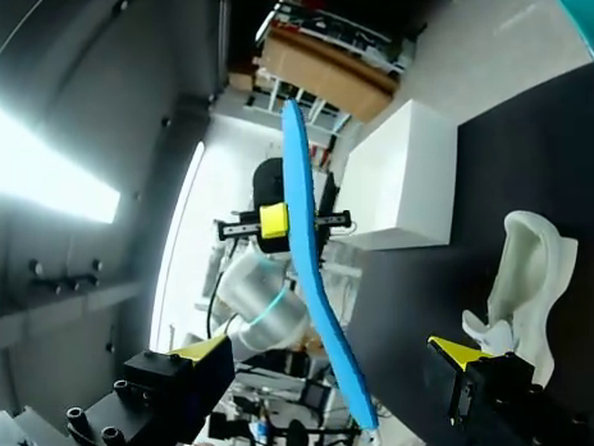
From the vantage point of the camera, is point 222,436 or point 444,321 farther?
point 222,436

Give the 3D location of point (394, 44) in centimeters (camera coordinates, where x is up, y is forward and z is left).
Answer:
(237.2, 281.6, -117.2)

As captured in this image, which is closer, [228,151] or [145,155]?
[145,155]

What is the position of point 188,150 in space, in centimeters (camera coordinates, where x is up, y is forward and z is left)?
(141.7, 486.4, 211.7)

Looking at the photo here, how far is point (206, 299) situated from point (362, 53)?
10.329 ft

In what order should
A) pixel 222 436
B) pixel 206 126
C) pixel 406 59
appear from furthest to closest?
pixel 206 126 > pixel 222 436 > pixel 406 59

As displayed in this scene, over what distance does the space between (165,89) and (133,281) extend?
351.1cm

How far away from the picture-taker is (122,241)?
161.34 inches

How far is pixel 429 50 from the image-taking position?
7.600ft

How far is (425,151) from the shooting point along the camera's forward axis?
50.7 centimetres

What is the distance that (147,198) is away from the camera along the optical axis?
462.8 cm

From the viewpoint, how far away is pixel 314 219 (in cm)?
15.5

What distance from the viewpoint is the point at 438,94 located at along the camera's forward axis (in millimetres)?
2000

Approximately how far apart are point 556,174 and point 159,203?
5363 millimetres

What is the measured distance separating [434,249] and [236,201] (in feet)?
15.399

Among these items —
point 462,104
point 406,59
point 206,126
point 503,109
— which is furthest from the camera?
point 206,126

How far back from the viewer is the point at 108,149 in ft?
9.835

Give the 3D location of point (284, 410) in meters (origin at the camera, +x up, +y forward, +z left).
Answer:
(-1.812, 2.191, 0.175)

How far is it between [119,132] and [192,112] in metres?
2.017

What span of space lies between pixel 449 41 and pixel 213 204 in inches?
176.43

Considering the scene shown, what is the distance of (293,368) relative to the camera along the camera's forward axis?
2.376 m

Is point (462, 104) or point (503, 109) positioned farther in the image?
point (462, 104)

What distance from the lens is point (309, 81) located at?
10.892 feet
